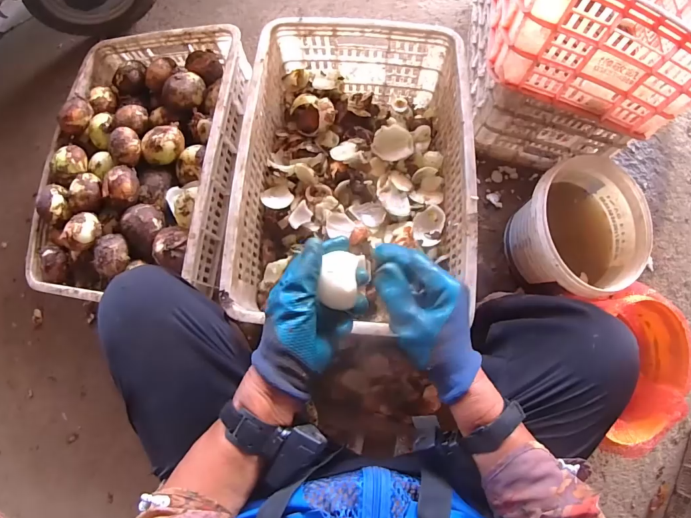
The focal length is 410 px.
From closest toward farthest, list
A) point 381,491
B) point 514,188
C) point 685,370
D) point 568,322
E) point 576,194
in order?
point 381,491, point 568,322, point 685,370, point 576,194, point 514,188

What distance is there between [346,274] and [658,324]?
1.740 feet

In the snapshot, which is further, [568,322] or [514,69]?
[514,69]

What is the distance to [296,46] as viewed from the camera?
0.626 metres

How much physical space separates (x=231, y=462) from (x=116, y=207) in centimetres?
44.6

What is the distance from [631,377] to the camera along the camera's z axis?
33.2cm

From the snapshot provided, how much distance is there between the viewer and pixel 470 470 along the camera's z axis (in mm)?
336

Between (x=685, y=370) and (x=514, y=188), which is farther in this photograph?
(x=514, y=188)

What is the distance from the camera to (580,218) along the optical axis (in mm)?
639

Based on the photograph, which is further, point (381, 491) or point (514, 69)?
point (514, 69)

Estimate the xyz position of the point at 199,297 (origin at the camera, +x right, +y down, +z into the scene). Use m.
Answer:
(-0.158, 0.042, 0.422)

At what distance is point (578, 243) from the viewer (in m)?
0.633

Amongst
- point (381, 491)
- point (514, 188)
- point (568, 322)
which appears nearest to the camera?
point (381, 491)

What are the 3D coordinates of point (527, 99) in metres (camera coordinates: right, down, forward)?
(0.289, -0.249, 0.563)

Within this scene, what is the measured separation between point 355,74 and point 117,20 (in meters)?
0.680

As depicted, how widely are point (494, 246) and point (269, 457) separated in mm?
567

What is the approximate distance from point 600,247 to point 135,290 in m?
0.700

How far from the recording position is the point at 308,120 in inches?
26.56

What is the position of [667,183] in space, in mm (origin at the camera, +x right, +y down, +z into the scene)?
(666, -149, 638)

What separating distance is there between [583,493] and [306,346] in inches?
11.83

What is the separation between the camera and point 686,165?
61.4 centimetres

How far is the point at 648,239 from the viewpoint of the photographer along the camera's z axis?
51.1 centimetres

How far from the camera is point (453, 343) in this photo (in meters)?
0.331
